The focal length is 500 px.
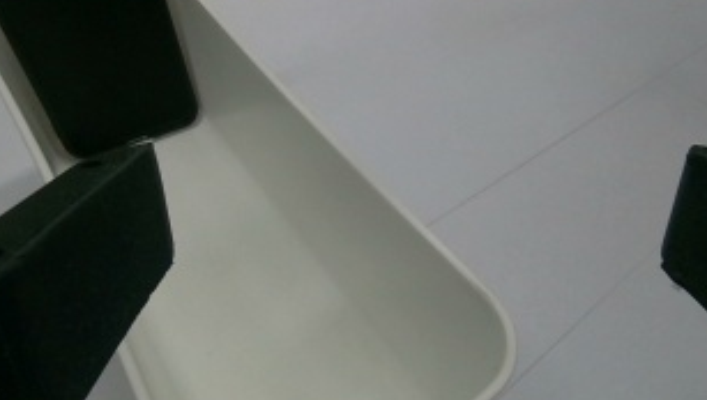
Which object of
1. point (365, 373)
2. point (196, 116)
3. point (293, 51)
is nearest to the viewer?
point (365, 373)

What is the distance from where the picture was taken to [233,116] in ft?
0.913

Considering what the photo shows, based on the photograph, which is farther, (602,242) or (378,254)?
(602,242)

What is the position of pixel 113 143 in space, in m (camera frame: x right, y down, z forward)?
(-0.141, -0.033, 0.303)

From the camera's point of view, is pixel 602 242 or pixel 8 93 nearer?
pixel 8 93

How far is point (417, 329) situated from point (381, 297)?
0.079 feet

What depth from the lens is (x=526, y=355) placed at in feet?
0.777

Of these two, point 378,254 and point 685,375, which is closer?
point 378,254

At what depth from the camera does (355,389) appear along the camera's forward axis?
0.221 m

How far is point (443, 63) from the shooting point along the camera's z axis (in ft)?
1.270

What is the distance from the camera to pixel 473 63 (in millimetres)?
390

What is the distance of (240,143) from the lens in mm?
287

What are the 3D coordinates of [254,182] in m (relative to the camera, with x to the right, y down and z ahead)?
(-0.057, -0.010, 0.291)

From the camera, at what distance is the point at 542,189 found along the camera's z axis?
0.306m

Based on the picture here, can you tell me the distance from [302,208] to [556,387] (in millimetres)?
147

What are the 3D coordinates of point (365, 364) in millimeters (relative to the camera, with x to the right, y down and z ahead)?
(6, 76, 228)

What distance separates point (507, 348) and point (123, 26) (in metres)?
0.255

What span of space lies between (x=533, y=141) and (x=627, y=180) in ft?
0.215

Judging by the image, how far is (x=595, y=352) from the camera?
0.782 feet

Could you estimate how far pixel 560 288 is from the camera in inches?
10.29

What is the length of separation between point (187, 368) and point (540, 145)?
25.3cm

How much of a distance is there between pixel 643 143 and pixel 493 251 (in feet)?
0.514

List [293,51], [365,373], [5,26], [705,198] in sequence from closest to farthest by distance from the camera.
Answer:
[705,198], [365,373], [5,26], [293,51]
